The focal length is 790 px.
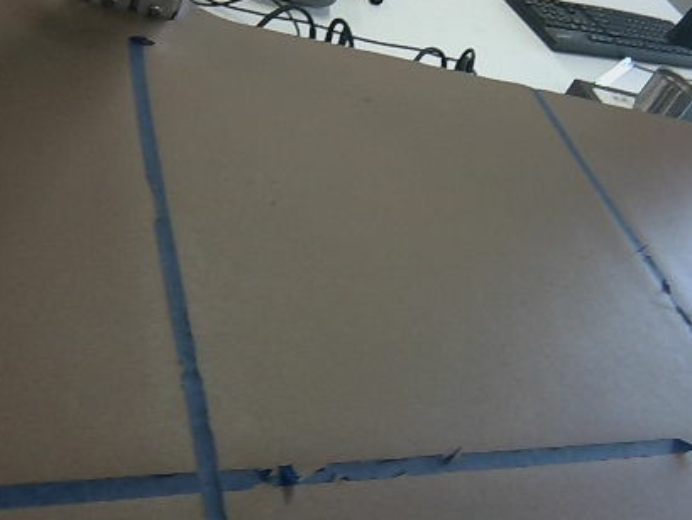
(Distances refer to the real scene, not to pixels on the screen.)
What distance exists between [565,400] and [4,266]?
1.075 feet

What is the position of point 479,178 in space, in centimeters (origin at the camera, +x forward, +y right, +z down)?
(62.4, 10.7, -6.5)

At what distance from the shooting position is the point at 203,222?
0.469 metres

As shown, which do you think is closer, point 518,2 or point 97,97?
point 97,97

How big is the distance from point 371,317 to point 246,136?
0.535ft

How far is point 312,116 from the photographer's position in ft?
1.939

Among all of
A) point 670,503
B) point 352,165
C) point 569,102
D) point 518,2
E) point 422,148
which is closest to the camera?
point 670,503

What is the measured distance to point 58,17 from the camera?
551 mm

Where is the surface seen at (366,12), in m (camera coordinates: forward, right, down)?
(0.999, 0.026, -0.319)

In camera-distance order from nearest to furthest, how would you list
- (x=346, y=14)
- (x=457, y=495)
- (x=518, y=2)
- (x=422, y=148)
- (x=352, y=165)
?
(x=457, y=495) < (x=352, y=165) < (x=422, y=148) < (x=346, y=14) < (x=518, y=2)

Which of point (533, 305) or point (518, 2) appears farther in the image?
point (518, 2)

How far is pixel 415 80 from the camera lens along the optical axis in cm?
69.6

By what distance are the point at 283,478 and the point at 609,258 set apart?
358 mm

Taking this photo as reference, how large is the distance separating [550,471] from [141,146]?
0.311 meters

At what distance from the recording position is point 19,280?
0.394 meters

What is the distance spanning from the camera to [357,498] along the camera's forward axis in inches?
15.07

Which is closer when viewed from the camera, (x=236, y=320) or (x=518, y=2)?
(x=236, y=320)

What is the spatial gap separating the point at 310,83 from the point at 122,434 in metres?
0.348

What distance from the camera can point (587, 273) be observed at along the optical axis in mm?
592

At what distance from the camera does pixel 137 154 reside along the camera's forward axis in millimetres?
487

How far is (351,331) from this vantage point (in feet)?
1.498

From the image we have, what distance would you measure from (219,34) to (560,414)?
382 mm

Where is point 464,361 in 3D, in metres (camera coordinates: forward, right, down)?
(0.475, 0.071, 0.061)
